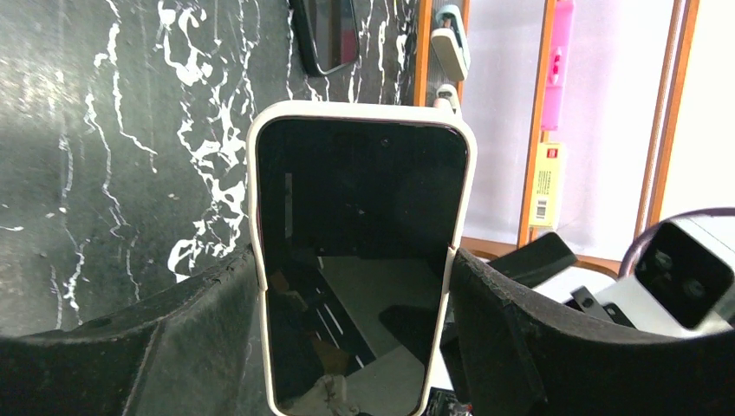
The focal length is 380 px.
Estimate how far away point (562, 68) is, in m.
0.467
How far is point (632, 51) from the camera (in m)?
0.556
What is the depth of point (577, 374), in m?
0.060
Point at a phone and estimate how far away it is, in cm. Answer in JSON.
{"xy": [360, 168], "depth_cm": 12.5}
